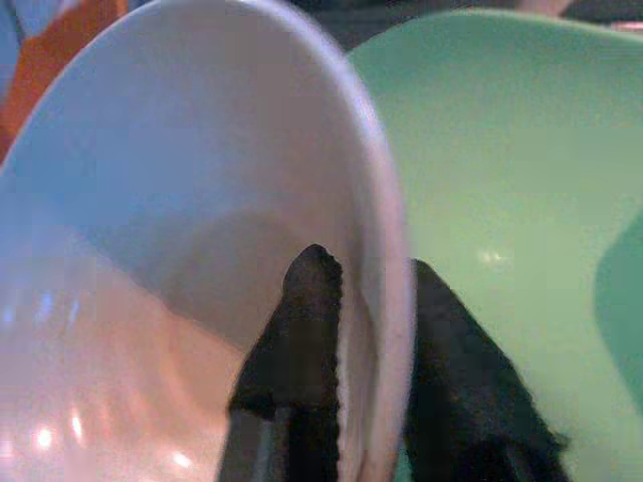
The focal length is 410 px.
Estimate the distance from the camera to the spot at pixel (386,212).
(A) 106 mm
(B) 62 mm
(B) 62 mm
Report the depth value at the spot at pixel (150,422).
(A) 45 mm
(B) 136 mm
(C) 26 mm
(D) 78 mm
(B) 136 mm
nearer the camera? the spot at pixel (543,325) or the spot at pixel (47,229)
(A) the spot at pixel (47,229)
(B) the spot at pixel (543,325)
(B) the spot at pixel (543,325)
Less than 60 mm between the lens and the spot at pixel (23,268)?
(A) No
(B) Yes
(A) No
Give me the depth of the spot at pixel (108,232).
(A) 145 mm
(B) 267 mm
(A) 145 mm
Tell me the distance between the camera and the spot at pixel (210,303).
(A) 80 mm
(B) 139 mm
(B) 139 mm
